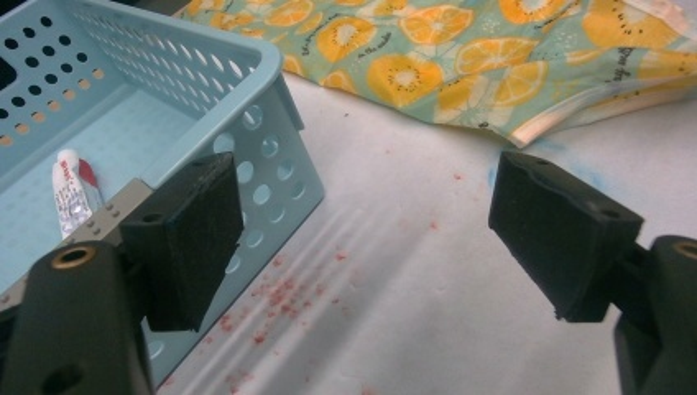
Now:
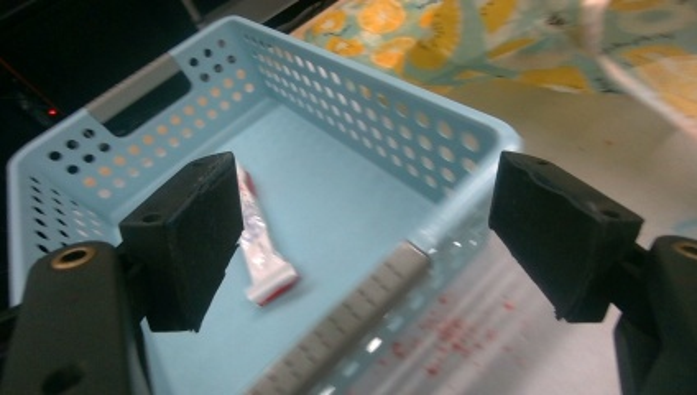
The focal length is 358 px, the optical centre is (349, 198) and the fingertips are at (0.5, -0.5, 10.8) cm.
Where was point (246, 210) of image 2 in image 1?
[74, 199]
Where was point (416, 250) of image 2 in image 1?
[144, 186]
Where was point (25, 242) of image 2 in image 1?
out of view
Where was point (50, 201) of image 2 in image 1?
out of view
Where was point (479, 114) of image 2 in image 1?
[248, 39]
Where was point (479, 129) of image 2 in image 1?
[246, 54]
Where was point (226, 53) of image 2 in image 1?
[55, 33]
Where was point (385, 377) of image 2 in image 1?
[211, 355]
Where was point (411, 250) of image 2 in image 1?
[137, 187]
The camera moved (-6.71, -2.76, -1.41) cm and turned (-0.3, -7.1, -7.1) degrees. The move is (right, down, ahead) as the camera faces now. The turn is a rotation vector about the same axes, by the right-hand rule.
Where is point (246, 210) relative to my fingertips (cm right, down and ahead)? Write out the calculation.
Match in image 1: (74, 199)
Lens distortion: small
With the camera's turn undone = (74, 199) rotated by (0.3, 7.1, 7.1) degrees = (140, 168)
Shift in x = 140 - 246 = -106 px
Pixels from centre = 140 - 349 = -209 px
Depth = (focal length × move right - pixels from centre × move ahead) / shift = (358 × (-6.71) - (-209) × (-1.41)) / (-106) = (-2402.18 - 294.69) / (-106) = -2696.87 / (-106) = 25.4 cm
Right of the camera = (x - centre x) × depth / focal length = (246 - 349) × 25.4 / 358 = -7.3 cm
Down from the camera = (y - centre y) × depth / focal length = (210 - 198) × 25.4 / 358 = 0.9 cm
From the fingertips = (right, down, depth) - fingertips = (-7.3, 0.9, 25.4) - (0.5, -0.5, 10.8) = (-7.8, 1.4, 14.6) cm
Is that point where the fingertips would close? no
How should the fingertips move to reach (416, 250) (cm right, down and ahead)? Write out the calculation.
Match in image 1: (144, 186)
Lens distortion: small
With the camera's turn undone = (144, 186) rotated by (0.3, 7.1, 7.1) degrees = (202, 164)
Shift in x = 202 - 416 = -214 px
Pixels from centre = 202 - 349 = -147 px
Depth = (focal length × move right - pixels from centre × move ahead) / shift = (358 × (-6.71) - (-147) × (-1.41)) / (-214) = (-2402.18 - 207.27) / (-214) = -2609.45 / (-214) = 12.2 cm
Right of the camera = (x - centre x) × depth / focal length = (416 - 349) × 12.2 / 358 = 2.3 cm
Down from the camera = (y - centre y) × depth / focal length = (250 - 198) × 12.2 / 358 = 1.8 cm
From the fingertips = (right, down, depth) - fingertips = (2.3, 1.8, 12.2) - (0.5, -0.5, 10.8) = (1.8, 2.3, 1.4) cm
Is that point where the fingertips would close? no
